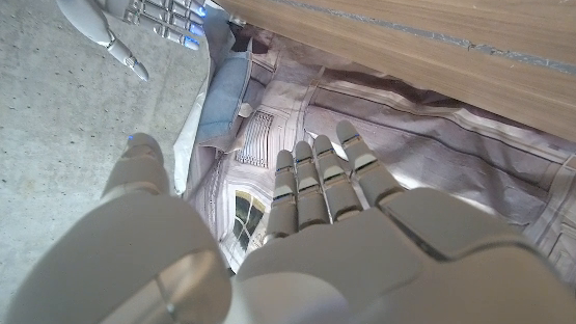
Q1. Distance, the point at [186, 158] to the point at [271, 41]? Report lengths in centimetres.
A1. Straight line: 56.4cm.

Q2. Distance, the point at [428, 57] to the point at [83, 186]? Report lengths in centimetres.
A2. Straight line: 109.9cm.

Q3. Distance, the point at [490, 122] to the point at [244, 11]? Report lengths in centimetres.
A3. Straight line: 73.7cm.

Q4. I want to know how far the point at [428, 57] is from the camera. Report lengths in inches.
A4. Roughly 15.2in.

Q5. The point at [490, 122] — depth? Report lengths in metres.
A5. The point at [490, 122] sits about 0.489m away.

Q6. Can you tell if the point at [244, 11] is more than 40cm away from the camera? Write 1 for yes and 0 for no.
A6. 1

